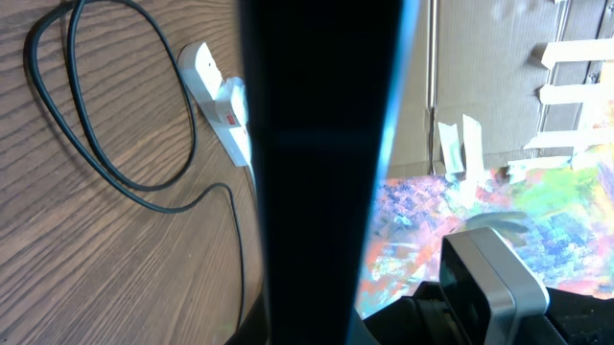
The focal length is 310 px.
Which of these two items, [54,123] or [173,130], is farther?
[173,130]

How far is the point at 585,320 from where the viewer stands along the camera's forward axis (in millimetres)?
113

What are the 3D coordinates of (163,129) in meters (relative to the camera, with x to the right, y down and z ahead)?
(-0.152, -0.046, 0.327)

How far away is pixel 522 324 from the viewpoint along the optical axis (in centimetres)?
10.9

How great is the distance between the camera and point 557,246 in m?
1.133

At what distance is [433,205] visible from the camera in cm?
106.6

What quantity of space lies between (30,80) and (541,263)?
1487mm

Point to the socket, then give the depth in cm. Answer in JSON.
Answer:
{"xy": [220, 96], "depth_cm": 40.8}

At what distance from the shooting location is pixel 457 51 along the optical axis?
0.808 m

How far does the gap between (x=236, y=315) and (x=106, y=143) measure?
1.048 feet

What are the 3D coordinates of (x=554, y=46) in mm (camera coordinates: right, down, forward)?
(630, -323, 787)

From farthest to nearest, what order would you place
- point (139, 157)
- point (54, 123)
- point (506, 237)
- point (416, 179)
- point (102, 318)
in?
point (506, 237) → point (416, 179) → point (139, 157) → point (54, 123) → point (102, 318)

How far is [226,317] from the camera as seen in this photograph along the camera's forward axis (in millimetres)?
425

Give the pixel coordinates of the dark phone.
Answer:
[321, 144]

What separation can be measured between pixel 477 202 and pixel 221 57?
0.944 meters

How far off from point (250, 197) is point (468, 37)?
2.240 feet

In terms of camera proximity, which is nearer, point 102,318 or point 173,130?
point 102,318

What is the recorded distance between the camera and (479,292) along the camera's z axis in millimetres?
124

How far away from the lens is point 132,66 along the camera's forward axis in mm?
290
